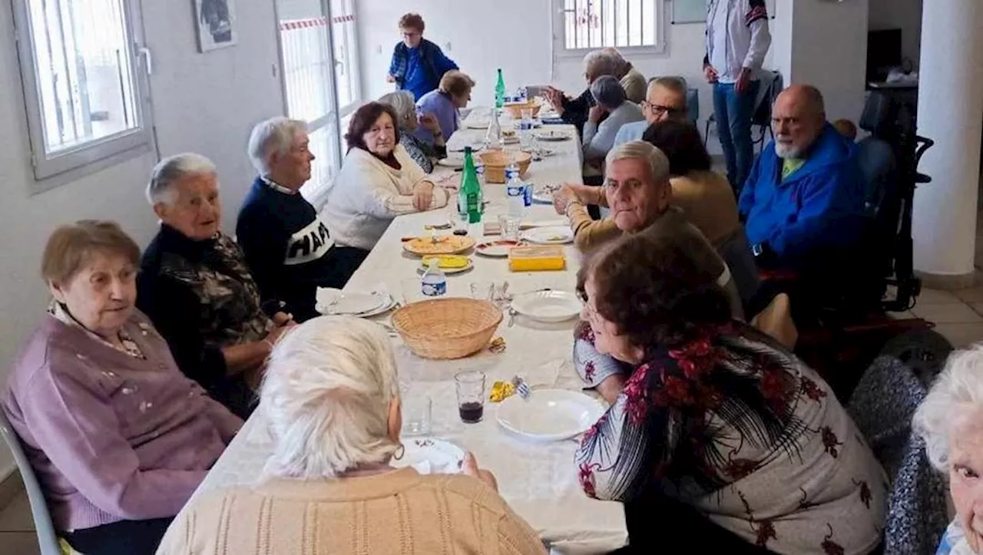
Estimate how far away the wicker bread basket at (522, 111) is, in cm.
668.4
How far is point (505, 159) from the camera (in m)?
4.422
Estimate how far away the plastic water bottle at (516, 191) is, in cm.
370.9
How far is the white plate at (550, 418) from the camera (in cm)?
188.3
